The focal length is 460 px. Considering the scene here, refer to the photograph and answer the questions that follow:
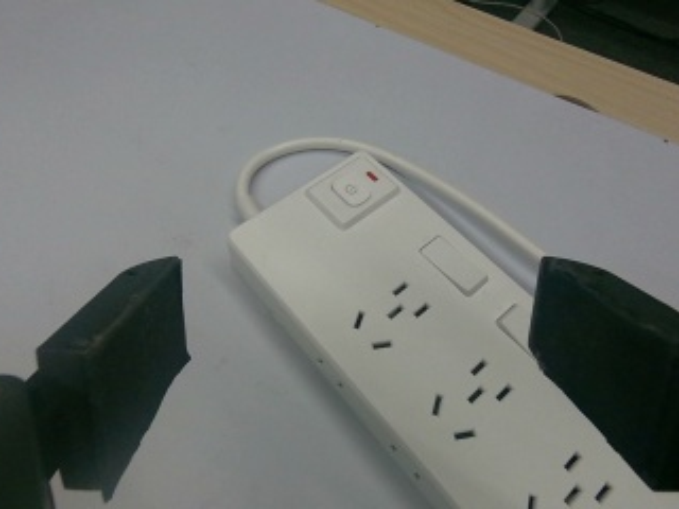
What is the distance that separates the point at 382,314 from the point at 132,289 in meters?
0.127

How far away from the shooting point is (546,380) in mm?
182

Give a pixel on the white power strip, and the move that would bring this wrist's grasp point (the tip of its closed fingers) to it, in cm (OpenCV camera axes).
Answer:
(419, 350), offset (2.9, 3.2, 7.2)

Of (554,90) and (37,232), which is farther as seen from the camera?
(554,90)

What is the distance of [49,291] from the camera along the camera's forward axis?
21.3 cm

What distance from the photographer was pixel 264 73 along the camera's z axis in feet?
0.994

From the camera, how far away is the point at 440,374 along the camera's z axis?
181 mm

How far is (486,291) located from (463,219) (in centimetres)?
5.8

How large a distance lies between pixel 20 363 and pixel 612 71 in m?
0.430

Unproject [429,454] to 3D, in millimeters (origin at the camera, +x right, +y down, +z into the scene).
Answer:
(32, 71, 166)

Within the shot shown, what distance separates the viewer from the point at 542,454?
0.168m

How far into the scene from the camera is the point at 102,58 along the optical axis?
30.1 centimetres

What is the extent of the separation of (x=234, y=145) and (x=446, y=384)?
7.01 inches

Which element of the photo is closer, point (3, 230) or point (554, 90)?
point (3, 230)

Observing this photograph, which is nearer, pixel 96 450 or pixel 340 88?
pixel 96 450

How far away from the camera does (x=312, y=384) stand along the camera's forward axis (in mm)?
200

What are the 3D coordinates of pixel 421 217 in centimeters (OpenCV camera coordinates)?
(3.8, -1.7, 21.9)

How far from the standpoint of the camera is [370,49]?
1.052ft
